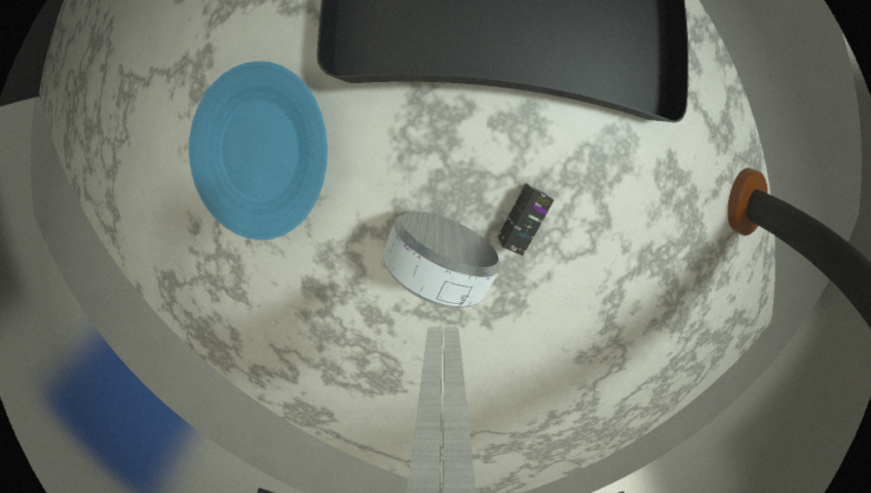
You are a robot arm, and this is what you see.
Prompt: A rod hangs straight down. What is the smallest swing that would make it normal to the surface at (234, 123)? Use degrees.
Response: 1

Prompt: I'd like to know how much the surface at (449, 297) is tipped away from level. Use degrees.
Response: 11

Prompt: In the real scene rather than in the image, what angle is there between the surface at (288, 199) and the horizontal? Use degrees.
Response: 26

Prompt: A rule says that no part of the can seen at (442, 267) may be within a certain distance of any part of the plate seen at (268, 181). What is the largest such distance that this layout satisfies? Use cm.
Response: 7.0

